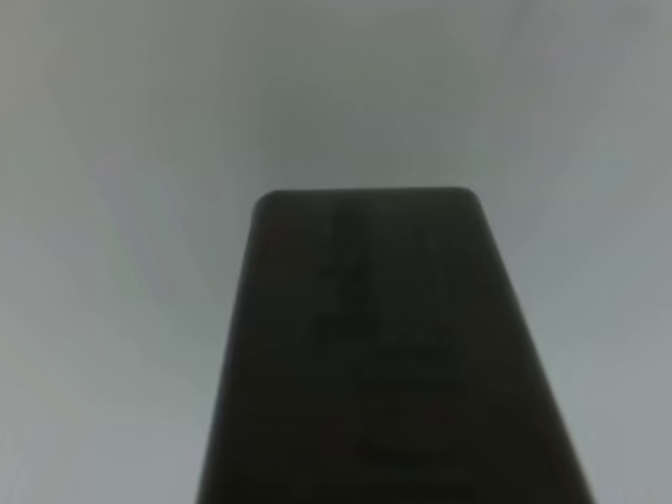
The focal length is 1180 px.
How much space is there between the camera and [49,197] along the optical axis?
0.707ft

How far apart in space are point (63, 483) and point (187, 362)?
0.04 metres

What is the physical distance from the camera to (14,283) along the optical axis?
0.22m

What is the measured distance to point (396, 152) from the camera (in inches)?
8.35

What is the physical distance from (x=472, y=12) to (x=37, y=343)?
10.3 cm

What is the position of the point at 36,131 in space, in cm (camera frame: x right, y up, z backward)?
(-5.3, 2.1, -21.0)

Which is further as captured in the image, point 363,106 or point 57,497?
point 57,497

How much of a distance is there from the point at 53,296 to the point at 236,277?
35mm

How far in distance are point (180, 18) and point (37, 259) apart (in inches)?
2.11

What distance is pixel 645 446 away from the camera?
0.24 m

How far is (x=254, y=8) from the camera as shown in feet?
0.66

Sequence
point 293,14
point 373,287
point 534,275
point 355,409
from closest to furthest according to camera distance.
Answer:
point 355,409 < point 373,287 < point 293,14 < point 534,275

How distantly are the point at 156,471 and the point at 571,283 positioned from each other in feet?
0.30

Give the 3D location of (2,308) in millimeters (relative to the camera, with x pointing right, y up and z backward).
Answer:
(-63, -11, -225)

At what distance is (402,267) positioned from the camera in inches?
5.80

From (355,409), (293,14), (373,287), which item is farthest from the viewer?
(293,14)

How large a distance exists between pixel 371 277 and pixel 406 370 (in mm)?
23

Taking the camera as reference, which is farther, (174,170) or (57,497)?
(57,497)

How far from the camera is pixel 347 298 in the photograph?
5.44 inches

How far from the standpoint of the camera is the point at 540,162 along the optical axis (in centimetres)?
21.3

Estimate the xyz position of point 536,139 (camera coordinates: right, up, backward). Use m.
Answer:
(0.036, 0.020, -0.212)

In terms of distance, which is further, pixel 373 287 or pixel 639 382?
pixel 639 382

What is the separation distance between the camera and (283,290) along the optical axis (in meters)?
0.14
